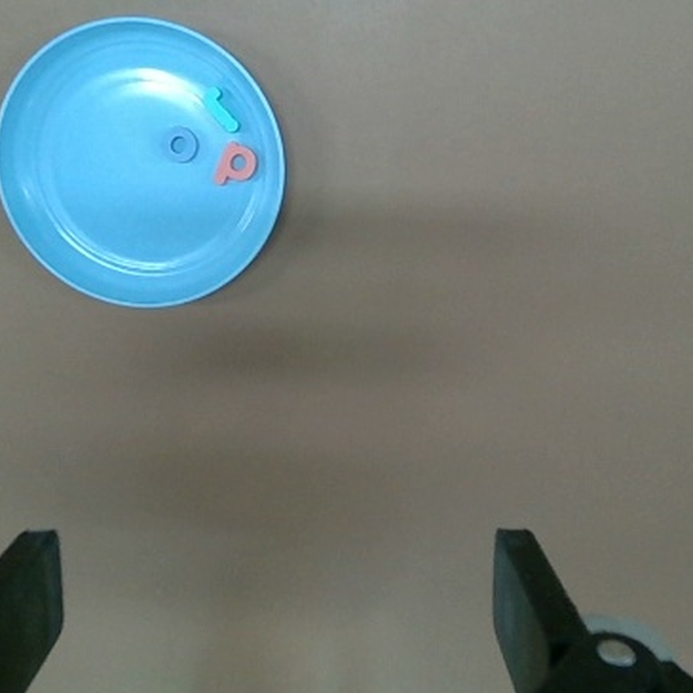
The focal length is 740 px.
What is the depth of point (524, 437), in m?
0.584
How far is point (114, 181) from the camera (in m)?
0.522
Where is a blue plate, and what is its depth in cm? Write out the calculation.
Position in the image: (141, 173)
Edge pixels: (34, 56), (243, 266)
Size in the image = √((243 − 34)² + (266 − 56)²) = 296 px
True size ≈ 19.7 cm
Depth = focal length × true size ÷ size in the image = 740 × 19.7 ÷ 296 = 49.2 cm
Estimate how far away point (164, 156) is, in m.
0.518
